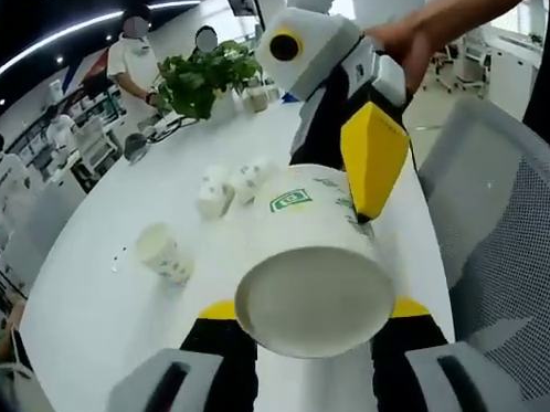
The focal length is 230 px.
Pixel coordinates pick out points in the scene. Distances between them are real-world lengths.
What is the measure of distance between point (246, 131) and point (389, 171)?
2.096 feet

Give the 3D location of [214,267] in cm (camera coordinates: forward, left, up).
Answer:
(35.5, 9.7, -9.8)

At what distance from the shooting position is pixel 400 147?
0.322 ft

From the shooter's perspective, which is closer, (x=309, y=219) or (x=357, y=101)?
(x=309, y=219)

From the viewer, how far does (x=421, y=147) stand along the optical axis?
159.3 centimetres

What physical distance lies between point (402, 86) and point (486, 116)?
10.08 inches

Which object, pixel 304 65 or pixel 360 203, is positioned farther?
pixel 304 65

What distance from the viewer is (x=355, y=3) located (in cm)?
336.8

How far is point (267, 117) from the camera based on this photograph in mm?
722

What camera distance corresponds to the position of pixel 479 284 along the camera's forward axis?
19.5 centimetres

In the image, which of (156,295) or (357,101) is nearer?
(357,101)

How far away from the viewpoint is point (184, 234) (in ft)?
1.41

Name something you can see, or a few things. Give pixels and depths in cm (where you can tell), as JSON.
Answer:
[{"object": "white table", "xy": [117, 321]}, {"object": "grey mesh chair", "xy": [526, 255]}, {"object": "white paper cup", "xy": [307, 294], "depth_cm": 7.0}, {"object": "potted plant", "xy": [211, 73], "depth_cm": 64.8}]

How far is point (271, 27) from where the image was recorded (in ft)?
0.46

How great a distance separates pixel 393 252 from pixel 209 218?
33.2 centimetres

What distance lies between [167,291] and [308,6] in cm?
42.1

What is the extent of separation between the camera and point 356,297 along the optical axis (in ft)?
0.22

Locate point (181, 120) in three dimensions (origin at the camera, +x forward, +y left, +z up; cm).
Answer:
(101.4, 46.3, 39.5)
